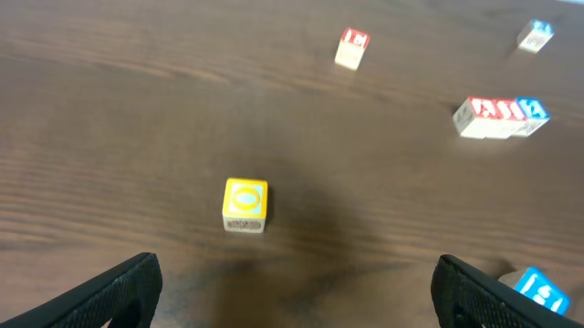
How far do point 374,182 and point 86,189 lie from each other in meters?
0.239

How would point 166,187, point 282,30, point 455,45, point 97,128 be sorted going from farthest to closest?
1. point 455,45
2. point 282,30
3. point 97,128
4. point 166,187

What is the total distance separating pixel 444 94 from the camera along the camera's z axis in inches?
14.13

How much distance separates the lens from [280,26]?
0.386 meters

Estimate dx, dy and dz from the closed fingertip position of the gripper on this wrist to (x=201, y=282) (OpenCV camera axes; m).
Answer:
(-0.064, 0.049, 0.109)

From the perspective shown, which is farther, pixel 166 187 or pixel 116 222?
pixel 166 187

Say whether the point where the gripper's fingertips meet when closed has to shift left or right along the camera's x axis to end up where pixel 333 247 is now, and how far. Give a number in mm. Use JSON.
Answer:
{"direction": "right", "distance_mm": 32}

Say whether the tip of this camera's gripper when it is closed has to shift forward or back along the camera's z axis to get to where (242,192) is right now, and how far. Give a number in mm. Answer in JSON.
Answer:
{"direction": "forward", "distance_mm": 118}

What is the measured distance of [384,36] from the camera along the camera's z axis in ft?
1.346

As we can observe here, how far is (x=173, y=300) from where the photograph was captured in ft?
0.644

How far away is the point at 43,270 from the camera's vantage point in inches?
7.65

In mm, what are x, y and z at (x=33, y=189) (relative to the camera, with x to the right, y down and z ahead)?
(-198, 19, 222)

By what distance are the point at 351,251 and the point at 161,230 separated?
0.146 m

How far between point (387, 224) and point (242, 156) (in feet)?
0.456

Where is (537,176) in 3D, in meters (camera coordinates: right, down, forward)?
(0.254, 0.012, 0.307)

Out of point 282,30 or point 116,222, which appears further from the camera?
point 282,30

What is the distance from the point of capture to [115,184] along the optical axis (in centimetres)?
23.4

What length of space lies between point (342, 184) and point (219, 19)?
269mm

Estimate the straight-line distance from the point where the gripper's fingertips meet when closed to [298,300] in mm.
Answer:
129

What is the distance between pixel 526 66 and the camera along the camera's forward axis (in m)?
0.423

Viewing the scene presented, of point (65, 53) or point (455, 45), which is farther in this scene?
point (455, 45)

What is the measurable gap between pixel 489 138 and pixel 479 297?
1.031ft

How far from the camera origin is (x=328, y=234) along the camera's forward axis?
0.238m

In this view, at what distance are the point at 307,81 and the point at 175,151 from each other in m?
0.164

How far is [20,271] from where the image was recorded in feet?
0.630

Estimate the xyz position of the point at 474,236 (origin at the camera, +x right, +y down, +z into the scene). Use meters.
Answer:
(0.158, 0.063, 0.256)

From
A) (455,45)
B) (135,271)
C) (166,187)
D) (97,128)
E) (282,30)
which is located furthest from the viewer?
(455,45)
